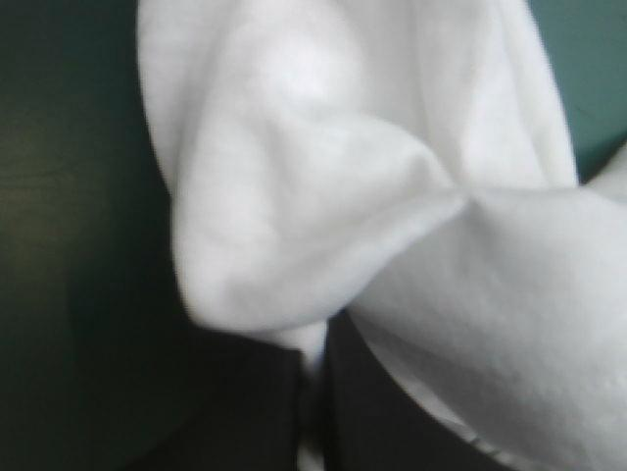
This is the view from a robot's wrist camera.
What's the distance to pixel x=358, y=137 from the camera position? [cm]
Its depth is about 10.5 cm.
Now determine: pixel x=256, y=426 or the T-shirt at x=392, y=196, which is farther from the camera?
the T-shirt at x=392, y=196
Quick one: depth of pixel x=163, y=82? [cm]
I'd say 9.9 cm.
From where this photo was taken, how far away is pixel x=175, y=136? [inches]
Approximately 4.0 in.
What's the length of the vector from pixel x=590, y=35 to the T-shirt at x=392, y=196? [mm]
Estimated: 56 mm.
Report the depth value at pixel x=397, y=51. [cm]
Approximately 10.6 cm.
